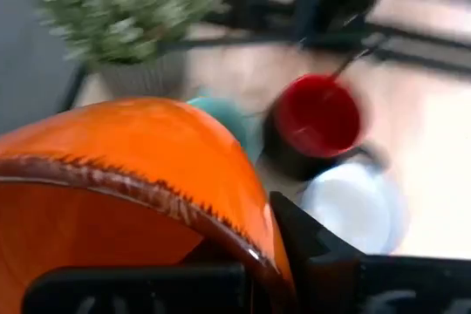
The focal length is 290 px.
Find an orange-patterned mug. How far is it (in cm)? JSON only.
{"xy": [117, 182], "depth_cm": 5.6}
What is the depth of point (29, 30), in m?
0.448
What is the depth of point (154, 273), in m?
0.035
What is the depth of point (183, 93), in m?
0.427
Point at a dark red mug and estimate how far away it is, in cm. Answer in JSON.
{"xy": [315, 119], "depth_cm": 31.0}
